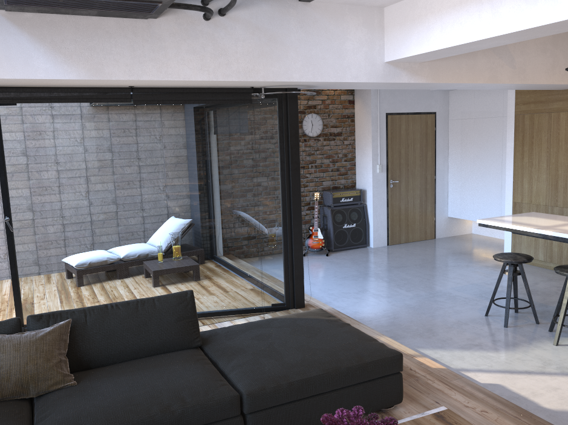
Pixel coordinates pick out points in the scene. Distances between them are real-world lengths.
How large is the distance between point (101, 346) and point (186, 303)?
21.5 inches

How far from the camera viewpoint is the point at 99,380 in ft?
9.38

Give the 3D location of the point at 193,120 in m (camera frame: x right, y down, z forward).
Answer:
(-0.80, -0.81, 4.74)

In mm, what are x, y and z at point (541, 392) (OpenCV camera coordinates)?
(1786, 1250, 3708)

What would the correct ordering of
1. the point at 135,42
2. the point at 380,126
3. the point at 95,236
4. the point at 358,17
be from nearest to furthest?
the point at 135,42 < the point at 358,17 < the point at 95,236 < the point at 380,126

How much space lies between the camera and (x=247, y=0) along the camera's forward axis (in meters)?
4.01

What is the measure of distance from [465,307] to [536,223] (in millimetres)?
1109

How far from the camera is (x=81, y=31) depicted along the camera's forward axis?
11.6 feet

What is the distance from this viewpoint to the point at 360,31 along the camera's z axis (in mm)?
4452

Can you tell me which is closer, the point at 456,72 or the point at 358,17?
the point at 358,17

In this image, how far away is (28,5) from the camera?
323 cm

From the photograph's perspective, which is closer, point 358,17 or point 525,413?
point 525,413

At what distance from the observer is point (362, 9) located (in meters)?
4.44

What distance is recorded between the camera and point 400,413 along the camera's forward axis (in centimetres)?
311

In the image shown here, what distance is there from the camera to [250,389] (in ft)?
9.06

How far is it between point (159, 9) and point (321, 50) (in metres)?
1.39

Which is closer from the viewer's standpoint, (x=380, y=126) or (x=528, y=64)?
(x=528, y=64)

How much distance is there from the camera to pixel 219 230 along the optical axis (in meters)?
4.91

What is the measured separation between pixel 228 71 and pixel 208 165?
1.06 metres

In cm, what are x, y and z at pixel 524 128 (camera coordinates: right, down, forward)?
(312, -110, 697)

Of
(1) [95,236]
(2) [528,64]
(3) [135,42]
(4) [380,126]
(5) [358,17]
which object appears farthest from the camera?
(4) [380,126]

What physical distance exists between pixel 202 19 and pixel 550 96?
4707 mm

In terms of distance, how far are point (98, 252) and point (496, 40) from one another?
3.64 metres
